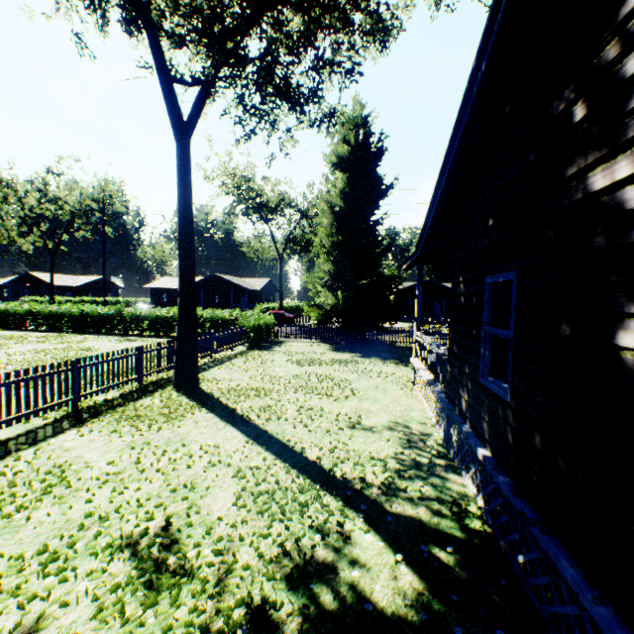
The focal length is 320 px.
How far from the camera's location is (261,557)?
384cm

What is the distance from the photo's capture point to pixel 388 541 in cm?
416

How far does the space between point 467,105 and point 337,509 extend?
5959mm

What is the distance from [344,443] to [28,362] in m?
14.8

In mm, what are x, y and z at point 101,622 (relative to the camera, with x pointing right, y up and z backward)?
(-2043, -2898, -3006)

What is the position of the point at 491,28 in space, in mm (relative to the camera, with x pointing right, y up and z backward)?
(1860, 3073, -3373)

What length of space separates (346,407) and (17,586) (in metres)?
7.18

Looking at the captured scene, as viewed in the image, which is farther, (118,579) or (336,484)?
(336,484)

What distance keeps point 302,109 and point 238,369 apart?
1023cm

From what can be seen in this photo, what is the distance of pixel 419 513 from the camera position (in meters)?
4.72

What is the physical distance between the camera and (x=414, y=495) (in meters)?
5.15

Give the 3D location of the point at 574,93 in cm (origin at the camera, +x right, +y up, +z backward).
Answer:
(229, 199, -282)

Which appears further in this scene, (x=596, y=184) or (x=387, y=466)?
(x=387, y=466)

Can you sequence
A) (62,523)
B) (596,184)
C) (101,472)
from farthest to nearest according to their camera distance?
(101,472)
(62,523)
(596,184)

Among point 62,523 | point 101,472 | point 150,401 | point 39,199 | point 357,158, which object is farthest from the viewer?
point 39,199

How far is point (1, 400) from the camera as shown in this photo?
6770 millimetres

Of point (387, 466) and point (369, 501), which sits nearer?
point (369, 501)

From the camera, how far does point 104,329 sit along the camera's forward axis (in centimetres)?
2606

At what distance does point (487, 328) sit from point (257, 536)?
4.26 metres

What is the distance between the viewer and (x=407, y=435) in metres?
7.48

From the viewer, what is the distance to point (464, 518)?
4.64 metres

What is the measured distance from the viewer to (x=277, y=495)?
16.6 ft

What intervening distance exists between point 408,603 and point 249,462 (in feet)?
11.4
